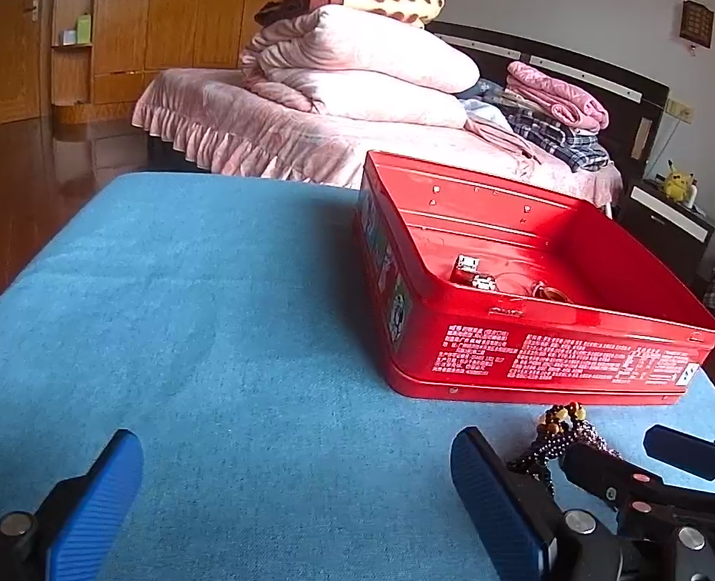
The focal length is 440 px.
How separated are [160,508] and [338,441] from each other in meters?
0.083

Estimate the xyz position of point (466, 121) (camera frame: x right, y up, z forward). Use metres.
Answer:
(0.406, 0.607, 1.470)

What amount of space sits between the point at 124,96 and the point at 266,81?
2184 millimetres

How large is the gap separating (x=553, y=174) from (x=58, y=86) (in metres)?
3.309

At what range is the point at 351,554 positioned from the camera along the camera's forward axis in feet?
0.464

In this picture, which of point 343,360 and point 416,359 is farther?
point 343,360

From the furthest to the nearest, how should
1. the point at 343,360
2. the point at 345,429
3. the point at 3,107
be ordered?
the point at 3,107
the point at 343,360
the point at 345,429

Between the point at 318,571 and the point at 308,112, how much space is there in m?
1.119

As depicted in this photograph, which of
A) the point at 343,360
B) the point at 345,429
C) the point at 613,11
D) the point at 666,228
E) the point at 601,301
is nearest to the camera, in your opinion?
the point at 345,429

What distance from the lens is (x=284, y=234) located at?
34.8cm

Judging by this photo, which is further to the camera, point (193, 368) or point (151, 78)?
point (151, 78)

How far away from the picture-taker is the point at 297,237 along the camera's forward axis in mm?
347

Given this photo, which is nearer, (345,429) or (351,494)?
(351,494)

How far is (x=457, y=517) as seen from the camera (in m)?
0.163

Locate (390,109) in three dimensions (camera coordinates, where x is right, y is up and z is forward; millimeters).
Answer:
(107, 523, 1200)

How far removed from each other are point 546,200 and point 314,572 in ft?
1.309

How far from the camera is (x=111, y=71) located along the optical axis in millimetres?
2521

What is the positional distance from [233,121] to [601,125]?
1.534m

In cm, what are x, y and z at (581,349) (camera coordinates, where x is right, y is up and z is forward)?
(12.3, -3.0, 21.6)

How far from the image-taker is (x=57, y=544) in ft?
0.178

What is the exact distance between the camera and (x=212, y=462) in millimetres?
162

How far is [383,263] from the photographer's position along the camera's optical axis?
26.0 cm

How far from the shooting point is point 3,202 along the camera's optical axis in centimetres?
140.2
